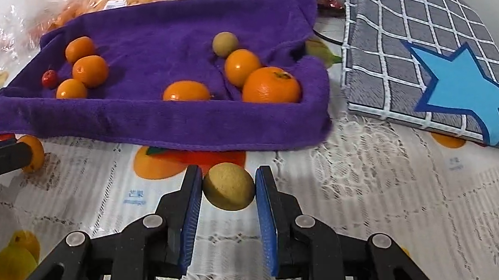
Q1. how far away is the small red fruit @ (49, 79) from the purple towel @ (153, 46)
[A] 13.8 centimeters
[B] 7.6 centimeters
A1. [A]

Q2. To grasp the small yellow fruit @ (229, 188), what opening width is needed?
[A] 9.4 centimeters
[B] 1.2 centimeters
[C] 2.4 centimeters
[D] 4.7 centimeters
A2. [C]

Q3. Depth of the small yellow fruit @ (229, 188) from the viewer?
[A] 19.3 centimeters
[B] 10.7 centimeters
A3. [B]

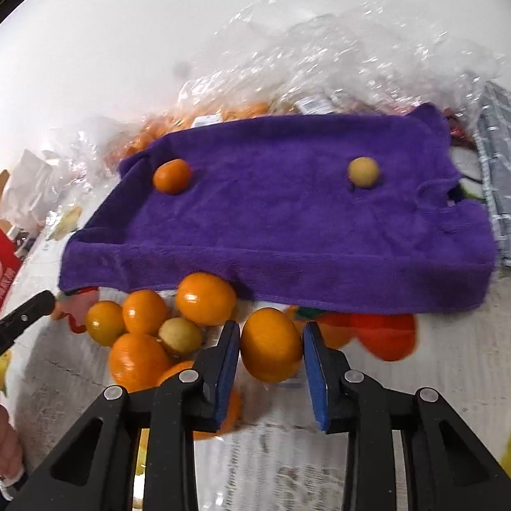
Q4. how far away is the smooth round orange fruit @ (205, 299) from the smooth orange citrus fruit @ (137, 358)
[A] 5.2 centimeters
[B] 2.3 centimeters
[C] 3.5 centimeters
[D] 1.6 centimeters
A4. [A]

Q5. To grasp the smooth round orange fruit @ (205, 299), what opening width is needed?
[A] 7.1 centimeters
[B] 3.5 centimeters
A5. [B]

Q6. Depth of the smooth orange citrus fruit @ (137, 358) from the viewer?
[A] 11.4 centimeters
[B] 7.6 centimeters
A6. [A]

